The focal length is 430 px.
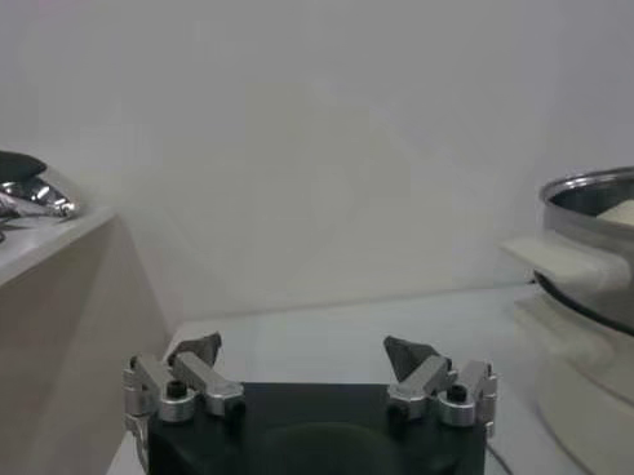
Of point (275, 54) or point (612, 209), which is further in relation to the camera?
point (275, 54)

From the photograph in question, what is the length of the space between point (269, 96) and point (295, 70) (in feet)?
0.168

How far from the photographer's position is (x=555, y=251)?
32.8 cm

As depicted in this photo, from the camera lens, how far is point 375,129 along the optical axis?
24.96 inches

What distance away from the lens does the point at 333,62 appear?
60.4cm

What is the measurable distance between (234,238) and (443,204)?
33.1cm

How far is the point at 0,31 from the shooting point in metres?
0.562

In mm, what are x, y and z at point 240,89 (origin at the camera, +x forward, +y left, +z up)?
(606, 110, 213)

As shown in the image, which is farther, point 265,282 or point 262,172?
point 265,282

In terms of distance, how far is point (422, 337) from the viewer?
1.933ft

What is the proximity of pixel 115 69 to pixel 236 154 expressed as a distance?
0.208m

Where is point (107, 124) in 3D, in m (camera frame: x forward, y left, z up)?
(0.607, 0.310, 0.167)

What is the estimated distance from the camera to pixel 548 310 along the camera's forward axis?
0.365 m

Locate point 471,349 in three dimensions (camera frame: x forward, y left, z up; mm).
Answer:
(552, -196, -142)

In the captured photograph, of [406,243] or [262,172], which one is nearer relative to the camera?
[262,172]

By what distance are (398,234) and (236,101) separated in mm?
319

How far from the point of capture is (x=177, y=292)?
69.0 centimetres

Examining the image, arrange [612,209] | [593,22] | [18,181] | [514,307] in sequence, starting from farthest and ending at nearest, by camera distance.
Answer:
[593,22] > [18,181] > [612,209] > [514,307]

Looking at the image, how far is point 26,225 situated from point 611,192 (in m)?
0.686

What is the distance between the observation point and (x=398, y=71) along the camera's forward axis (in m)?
0.613

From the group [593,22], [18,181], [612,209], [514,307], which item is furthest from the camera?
[593,22]

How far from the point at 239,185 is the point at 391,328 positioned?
310mm

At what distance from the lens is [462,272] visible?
2.314 ft
